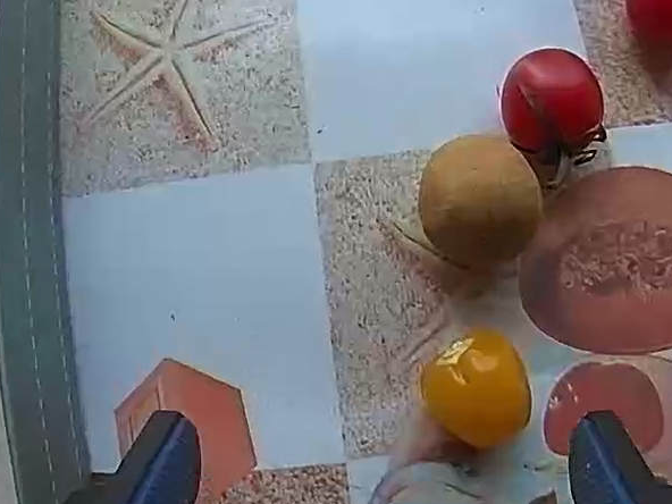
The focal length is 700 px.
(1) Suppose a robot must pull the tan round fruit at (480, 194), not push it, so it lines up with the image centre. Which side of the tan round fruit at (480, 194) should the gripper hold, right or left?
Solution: left
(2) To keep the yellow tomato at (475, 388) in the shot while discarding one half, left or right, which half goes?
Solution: left
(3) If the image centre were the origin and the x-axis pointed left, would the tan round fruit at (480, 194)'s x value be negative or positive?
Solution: negative
